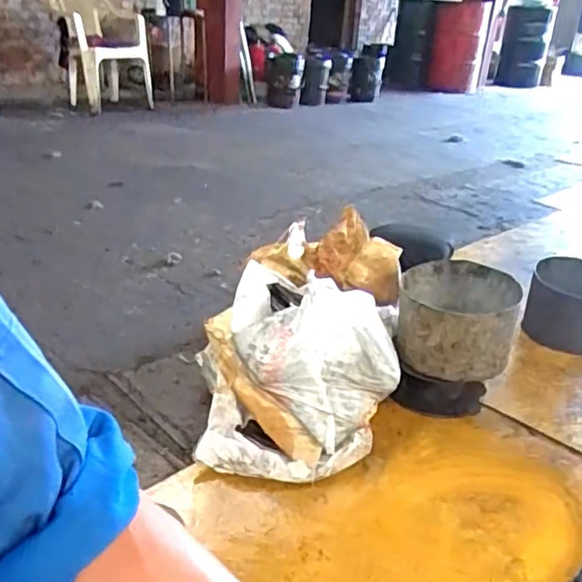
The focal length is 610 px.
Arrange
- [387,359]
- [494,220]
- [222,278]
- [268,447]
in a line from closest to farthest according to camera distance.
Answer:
1. [268,447]
2. [387,359]
3. [222,278]
4. [494,220]

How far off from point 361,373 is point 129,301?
2.737ft

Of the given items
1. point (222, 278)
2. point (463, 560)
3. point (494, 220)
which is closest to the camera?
point (463, 560)

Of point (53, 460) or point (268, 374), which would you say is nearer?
point (53, 460)

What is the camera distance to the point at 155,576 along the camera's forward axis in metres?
0.35

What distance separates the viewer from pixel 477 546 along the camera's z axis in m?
1.11

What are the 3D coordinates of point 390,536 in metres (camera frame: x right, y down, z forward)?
(0.193, 0.476, 1.134)

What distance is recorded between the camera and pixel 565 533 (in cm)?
112.7

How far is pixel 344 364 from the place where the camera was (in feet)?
4.50

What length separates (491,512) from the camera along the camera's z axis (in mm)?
1190

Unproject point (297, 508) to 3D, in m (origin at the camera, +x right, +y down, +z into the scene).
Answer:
(0.012, 0.433, 1.172)

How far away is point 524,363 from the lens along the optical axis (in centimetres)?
169.3

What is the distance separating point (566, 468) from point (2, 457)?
1.29 metres

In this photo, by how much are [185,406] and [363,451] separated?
0.43 m

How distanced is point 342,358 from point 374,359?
8.6 cm

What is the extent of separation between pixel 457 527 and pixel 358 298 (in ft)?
1.90

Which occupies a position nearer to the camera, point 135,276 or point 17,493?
point 17,493

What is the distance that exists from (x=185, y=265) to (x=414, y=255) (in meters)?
0.90

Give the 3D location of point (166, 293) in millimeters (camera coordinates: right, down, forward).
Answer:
(-395, 11, 1948)

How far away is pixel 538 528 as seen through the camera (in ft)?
3.76

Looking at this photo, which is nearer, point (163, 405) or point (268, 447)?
point (268, 447)

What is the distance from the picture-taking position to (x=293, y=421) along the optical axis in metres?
1.31

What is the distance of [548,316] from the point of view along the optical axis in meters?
1.76
